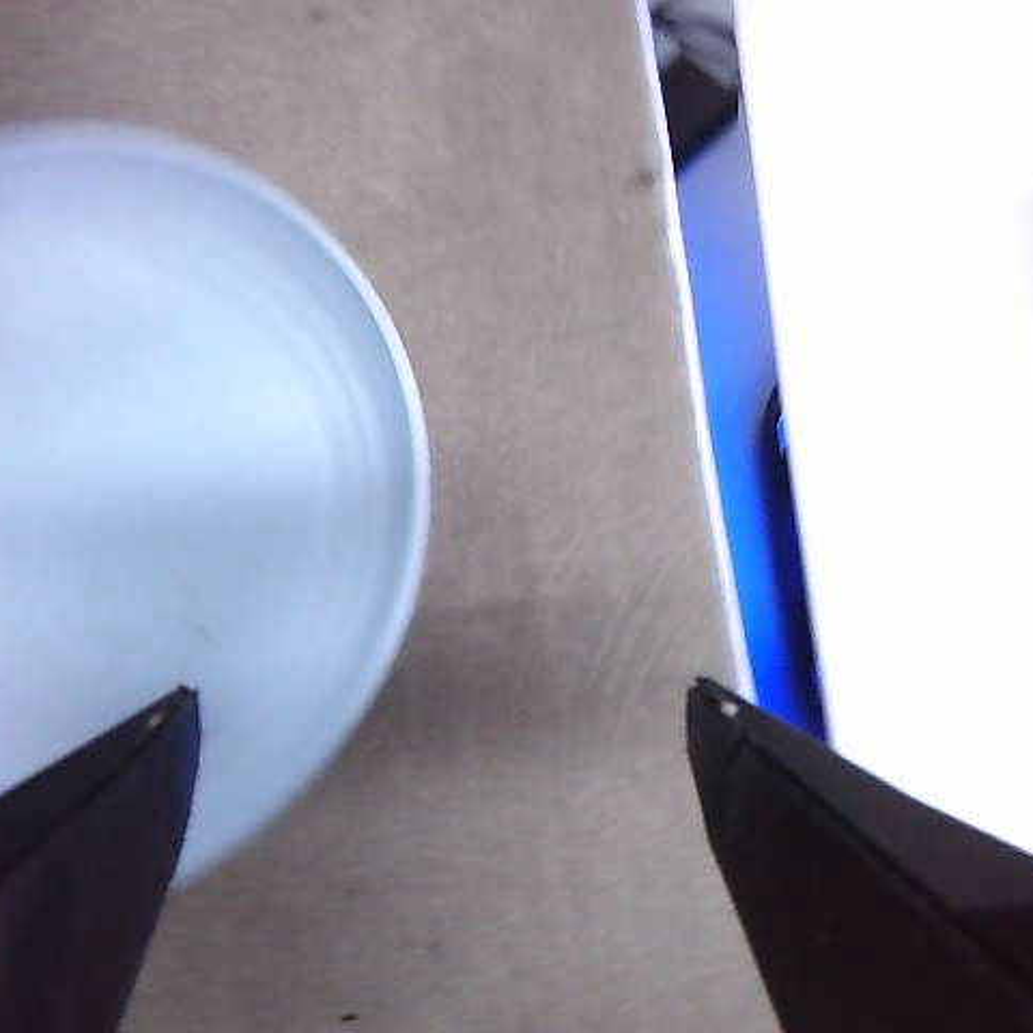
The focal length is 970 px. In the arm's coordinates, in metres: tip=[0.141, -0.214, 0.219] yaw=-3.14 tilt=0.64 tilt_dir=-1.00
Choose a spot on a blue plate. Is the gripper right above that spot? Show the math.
Blue plate: pixel (65, 496)
Spot straight below the gripper: (677, 695)
Gap right in the picture ≈ -0.152 m
Gap up in the picture ≈ 0.057 m
Picture right, in the arm's axes = (cos(yaw), sin(yaw)) = (cos(-3.14), sin(-3.14)) = (-1.000, -0.002)
Picture up, in the arm's axes = (-sin(yaw), cos(yaw)) = (0.002, -1.000)
Move = gap right × picture right + gap up × picture up = -0.152 × (-1.000, -0.002) + 0.057 × (0.002, -1.000) = (0.152, -0.057) m
Goal = tip + move = (0.141, -0.214) + (0.152, -0.057) = (0.293, -0.271) m
Length of the move = √(0.152² + (-0.057)²) = 0.162 m
Lined up (within 0.02 m)? 0.162 ≥ 0.02, so no
